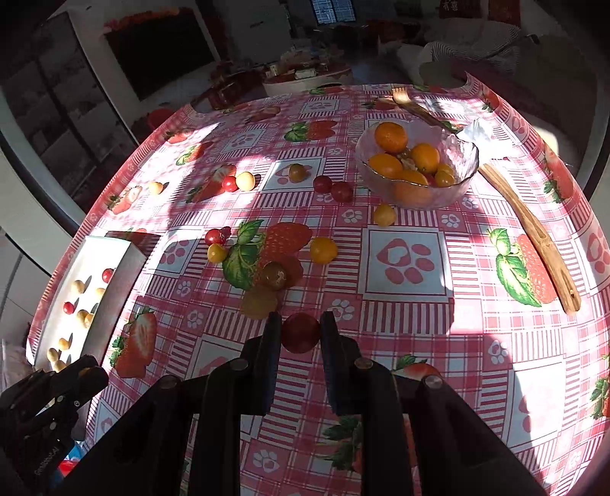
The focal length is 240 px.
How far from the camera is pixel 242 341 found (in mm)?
172

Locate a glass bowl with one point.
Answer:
(463,179)

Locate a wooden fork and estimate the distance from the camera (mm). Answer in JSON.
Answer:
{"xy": [415, 107], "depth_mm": 317}

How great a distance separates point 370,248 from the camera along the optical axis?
0.623 feet

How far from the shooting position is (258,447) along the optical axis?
0.122 m

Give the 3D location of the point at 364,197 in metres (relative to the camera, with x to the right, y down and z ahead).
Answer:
(0.066, -0.063, 0.224)

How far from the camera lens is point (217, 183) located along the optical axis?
308 millimetres

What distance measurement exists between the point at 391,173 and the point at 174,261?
24.6cm

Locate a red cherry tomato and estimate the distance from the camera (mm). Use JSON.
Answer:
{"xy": [300, 332], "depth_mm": 113}

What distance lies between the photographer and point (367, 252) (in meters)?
0.189

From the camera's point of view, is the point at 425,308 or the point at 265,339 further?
the point at 425,308

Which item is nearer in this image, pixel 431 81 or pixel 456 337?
pixel 456 337

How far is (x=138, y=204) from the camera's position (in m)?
0.364

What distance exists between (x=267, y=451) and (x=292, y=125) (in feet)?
1.441

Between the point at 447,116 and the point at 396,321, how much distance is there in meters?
0.378

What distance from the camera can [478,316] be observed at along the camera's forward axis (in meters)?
0.133

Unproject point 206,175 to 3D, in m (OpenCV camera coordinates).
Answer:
(-0.146, -0.134, 0.335)

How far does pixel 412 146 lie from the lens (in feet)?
0.723

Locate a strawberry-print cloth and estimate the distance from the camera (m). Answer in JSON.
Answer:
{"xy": [403, 263], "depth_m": 0.174}

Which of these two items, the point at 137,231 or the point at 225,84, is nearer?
the point at 137,231

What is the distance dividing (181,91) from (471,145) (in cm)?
324.5
